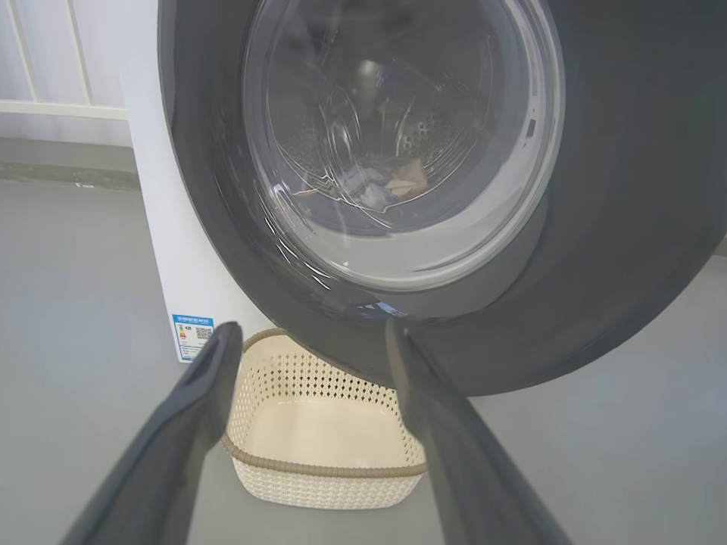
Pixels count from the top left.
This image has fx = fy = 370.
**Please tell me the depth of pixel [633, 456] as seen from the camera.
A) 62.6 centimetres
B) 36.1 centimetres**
A

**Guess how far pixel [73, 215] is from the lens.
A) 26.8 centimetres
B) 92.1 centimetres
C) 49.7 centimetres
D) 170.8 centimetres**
B

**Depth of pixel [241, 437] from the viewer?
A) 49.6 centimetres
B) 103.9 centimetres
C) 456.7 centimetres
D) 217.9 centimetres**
A

